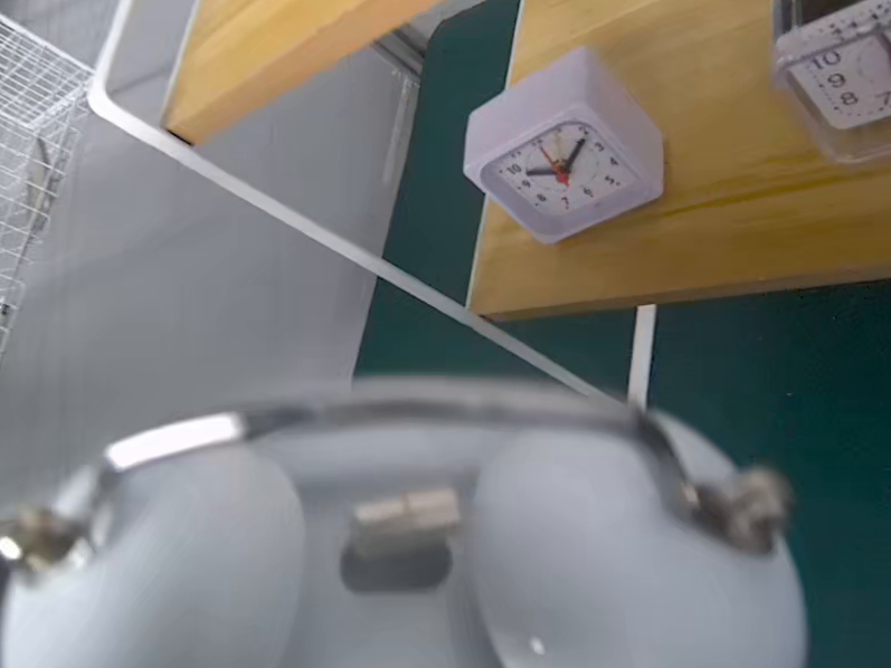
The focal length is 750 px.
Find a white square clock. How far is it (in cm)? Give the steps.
Position in the image: (565, 150)
Edges: (521, 80), (601, 221)
Size in pixels = √((601 − 521)² + (221 − 80)²) = 162 px
Actual size ≈ 6.4 cm
Distance from the camera = focal length × actual size ÷ size in pixels = 750 × 6.4 ÷ 162 = 29.6 cm
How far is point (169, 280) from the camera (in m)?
0.642
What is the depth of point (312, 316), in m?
0.732
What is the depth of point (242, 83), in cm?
21.6
